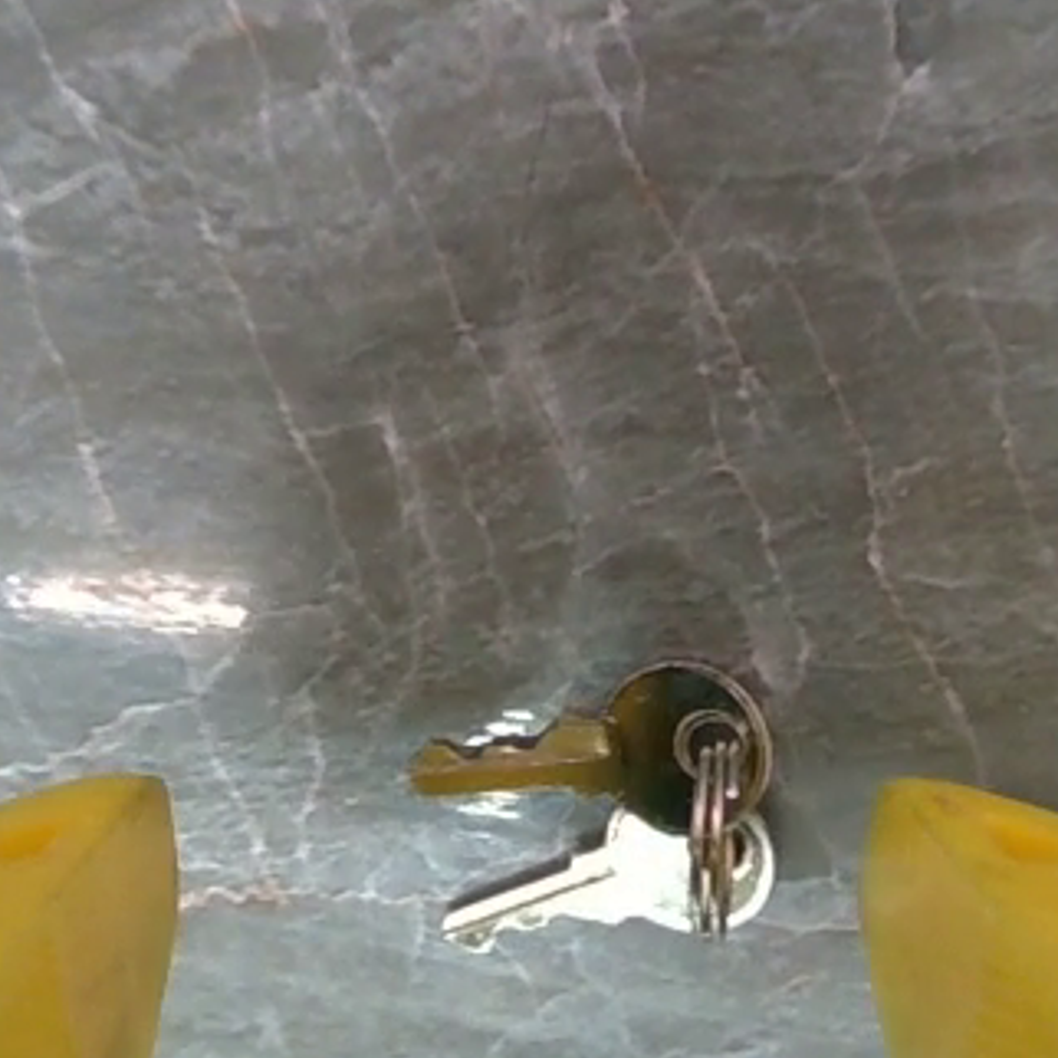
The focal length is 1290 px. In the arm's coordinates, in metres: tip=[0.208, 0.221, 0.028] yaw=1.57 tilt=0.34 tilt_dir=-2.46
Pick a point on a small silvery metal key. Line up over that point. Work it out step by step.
Small silvery metal key: pixel (639, 872)
Where the gripper would land: (556, 748)
Error right in the picture: about 0.007 m
Error up in the picture: about -0.011 m
Picture right, in the arm's axes = (cos(yaw), sin(yaw)) = (cos(1.57), sin(1.57)) = (0.001, 1.000)
Picture up, in the arm's axes = (-sin(yaw), cos(yaw)) = (-1.000, 0.001)
Move = error right * picture right + error up * picture up = 0.007 * (0.001, 1.000) + (-0.011) * (-1.000, 0.001) = (0.011, 0.007) m
Target = tip + move = (0.208, 0.221) + (0.011, 0.007) = (0.219, 0.228) m
Length of the move = sqrt(0.011^2 + 0.007^2) = 0.013 m
Lined up already (within 0.02 m)? 0.013 < 0.02, so yes
